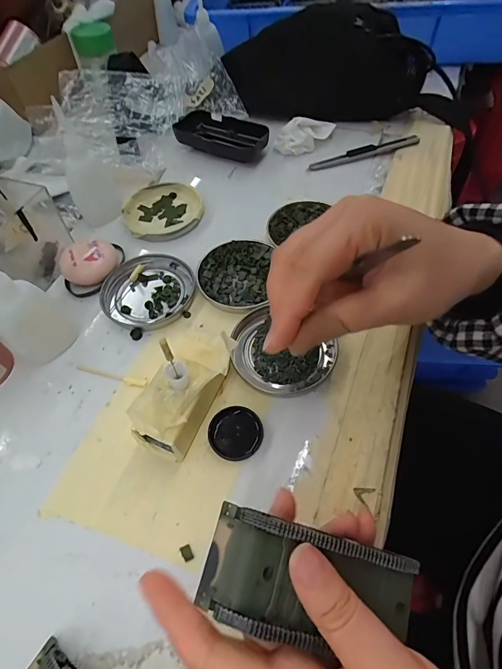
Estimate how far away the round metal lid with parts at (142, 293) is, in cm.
32.9
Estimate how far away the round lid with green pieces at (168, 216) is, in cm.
38.7
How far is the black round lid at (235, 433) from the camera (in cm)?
25.6
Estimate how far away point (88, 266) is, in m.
0.328
